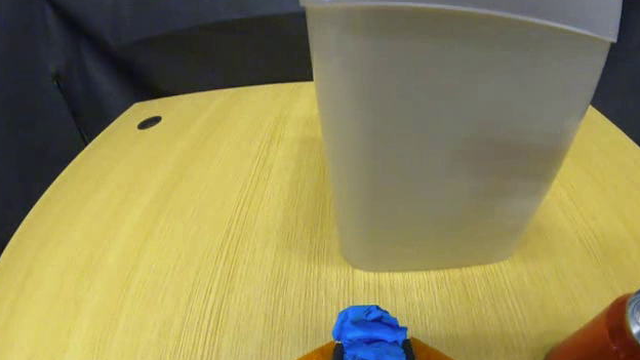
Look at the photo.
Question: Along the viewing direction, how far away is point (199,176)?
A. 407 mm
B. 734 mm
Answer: A

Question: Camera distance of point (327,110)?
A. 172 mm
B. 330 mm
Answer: A

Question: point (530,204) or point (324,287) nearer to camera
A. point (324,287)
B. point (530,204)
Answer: B

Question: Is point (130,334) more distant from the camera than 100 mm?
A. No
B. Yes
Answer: B

